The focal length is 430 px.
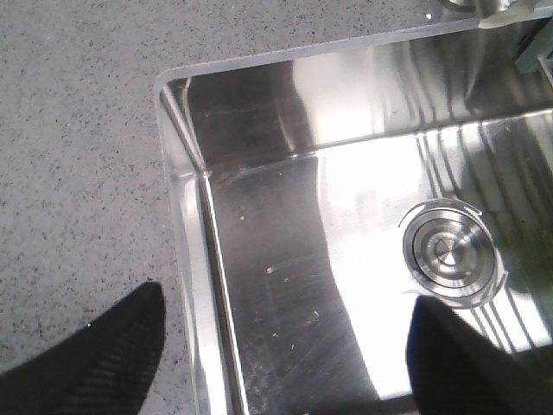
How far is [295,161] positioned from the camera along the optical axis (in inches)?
21.53

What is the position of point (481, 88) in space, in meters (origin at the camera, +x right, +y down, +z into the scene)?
(0.249, -0.117, 0.489)

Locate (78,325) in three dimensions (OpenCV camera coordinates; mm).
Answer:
(-125, 91, 287)

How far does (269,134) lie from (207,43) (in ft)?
0.49

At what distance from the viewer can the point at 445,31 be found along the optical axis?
1.240 feet

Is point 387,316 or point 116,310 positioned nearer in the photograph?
point 116,310

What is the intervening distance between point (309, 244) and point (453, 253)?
174mm

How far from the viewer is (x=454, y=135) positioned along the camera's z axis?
0.56 meters

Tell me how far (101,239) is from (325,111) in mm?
274

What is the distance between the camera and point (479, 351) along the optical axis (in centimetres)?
8.6

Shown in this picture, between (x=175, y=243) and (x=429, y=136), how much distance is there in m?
0.39

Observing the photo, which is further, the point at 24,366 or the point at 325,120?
the point at 325,120

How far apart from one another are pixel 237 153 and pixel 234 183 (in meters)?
0.04

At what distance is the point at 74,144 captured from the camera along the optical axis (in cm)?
33.2

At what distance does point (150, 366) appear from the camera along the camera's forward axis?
10.4cm

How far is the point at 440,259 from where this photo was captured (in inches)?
20.18

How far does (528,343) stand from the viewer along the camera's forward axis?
1.586ft

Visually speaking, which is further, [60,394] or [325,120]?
[325,120]

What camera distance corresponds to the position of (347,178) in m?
0.54

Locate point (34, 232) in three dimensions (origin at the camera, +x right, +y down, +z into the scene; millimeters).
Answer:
(-167, 30, 309)

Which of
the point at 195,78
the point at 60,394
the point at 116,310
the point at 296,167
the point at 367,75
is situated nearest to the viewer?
the point at 60,394

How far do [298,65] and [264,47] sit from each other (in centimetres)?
3.6

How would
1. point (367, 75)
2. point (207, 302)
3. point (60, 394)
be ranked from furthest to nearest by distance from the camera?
point (207, 302) → point (367, 75) → point (60, 394)
